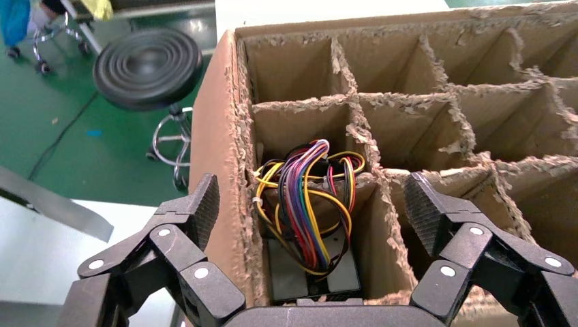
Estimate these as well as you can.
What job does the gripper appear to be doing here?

It seems to be picking an item with bundled wires out of, or placing it into, a divided cardboard box.

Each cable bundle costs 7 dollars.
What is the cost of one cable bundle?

One cable bundle costs 7 dollars.

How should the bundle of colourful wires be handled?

Gently, without tugging or snagging the wires.

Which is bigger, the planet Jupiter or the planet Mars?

Jupiter is bigger.

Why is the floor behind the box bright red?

The floor isn't red; it is green.

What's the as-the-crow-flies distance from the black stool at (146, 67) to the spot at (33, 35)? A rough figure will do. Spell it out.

fifty-nine inches

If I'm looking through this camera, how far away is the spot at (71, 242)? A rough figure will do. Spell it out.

thirty-one inches

